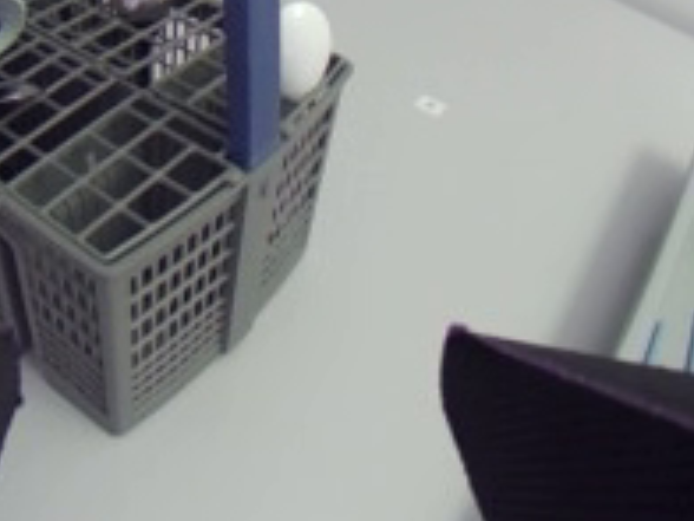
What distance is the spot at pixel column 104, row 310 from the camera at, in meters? 0.256
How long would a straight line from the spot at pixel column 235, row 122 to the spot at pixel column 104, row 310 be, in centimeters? 7.6
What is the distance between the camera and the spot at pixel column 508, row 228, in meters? 0.454
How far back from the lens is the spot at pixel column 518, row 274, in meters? 0.431
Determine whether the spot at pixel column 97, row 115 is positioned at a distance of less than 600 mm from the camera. Yes.
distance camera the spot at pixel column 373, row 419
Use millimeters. 359
